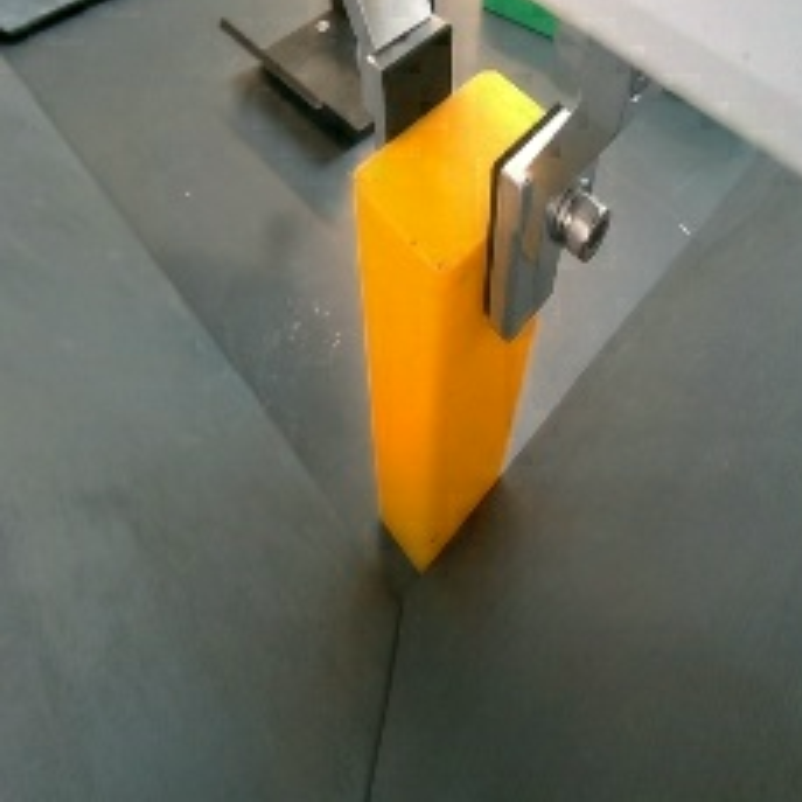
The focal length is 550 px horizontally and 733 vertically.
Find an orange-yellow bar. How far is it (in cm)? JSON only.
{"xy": [443, 386], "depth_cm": 14.9}
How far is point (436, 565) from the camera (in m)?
0.229
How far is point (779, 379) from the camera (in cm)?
17.5
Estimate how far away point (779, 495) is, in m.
0.140
